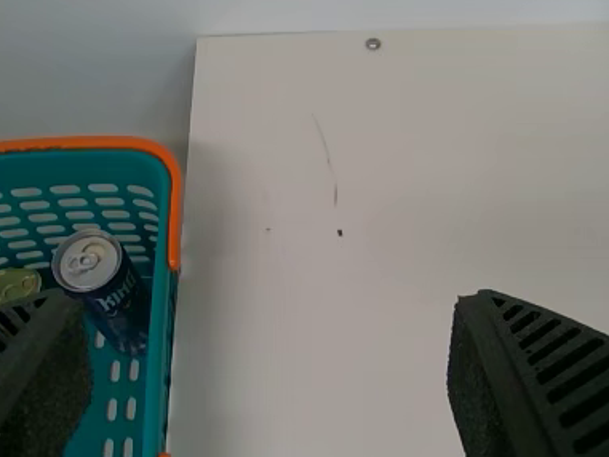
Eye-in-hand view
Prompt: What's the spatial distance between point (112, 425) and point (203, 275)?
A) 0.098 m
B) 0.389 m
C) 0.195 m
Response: C

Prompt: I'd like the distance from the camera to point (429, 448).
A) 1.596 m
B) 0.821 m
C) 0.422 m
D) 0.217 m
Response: C

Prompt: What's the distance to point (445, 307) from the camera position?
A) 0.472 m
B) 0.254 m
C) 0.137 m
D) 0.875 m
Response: A

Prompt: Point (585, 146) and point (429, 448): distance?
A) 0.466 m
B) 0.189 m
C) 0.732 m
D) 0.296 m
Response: D

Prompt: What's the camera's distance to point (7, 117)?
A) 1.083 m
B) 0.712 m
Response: B

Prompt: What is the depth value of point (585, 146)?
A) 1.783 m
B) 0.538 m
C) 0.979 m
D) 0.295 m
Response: B

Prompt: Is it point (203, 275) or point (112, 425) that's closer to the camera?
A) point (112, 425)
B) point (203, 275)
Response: B

